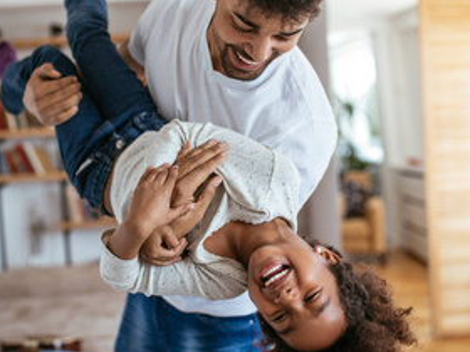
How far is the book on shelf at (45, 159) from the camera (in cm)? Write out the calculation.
Edge pixels: (38, 147), (52, 171)
Physical span ≈ 24.6 cm
Span in pixels = √((52 - 38)² + (171 - 147)²) = 28 px
Focal length ≈ 590 px
Distance = focal length · physical span / span in pixels = 590 · 24.6 / 28 = 518.4 cm
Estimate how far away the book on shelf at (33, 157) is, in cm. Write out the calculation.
Edge pixels: (25, 141), (42, 174)
Physical span ≈ 32.3 cm
Span in pixels = √((42 - 25)² + (174 - 141)²) = 37 px
Distance = focal length · physical span / span in pixels = 590 · 32.3 / 37 = 515.1 cm
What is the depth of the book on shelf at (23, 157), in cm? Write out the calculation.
Edge pixels: (17, 142), (27, 172)
Physical span ≈ 27.5 cm
Span in pixels = √((27 - 17)² + (172 - 142)²) = 32 px
Distance = focal length · physical span / span in pixels = 590 · 27.5 / 32 = 507.0 cm
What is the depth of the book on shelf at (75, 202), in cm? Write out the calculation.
Edge pixels: (70, 184), (76, 222)
Physical span ≈ 33.3 cm
Span in pixels = √((76 - 70)² + (222 - 184)²) = 38 px
Distance = focal length · physical span / span in pixels = 590 · 33.3 / 38 = 517.0 cm
